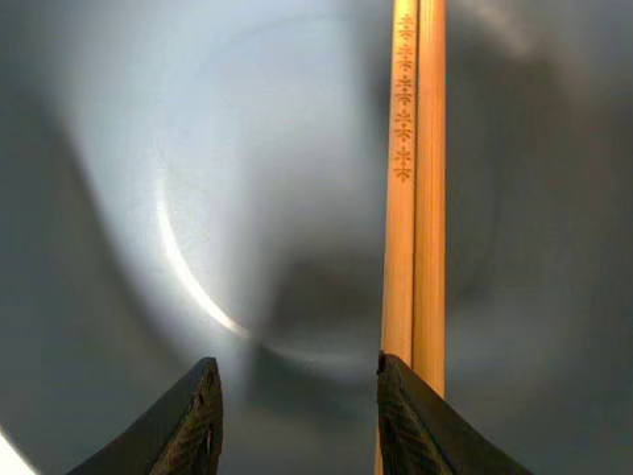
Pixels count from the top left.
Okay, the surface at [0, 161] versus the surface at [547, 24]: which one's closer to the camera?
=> surface at [0, 161]
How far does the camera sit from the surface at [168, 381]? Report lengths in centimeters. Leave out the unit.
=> 12.2
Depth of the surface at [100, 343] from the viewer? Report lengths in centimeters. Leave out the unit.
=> 11.0
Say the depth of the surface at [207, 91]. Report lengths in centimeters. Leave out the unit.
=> 13.8
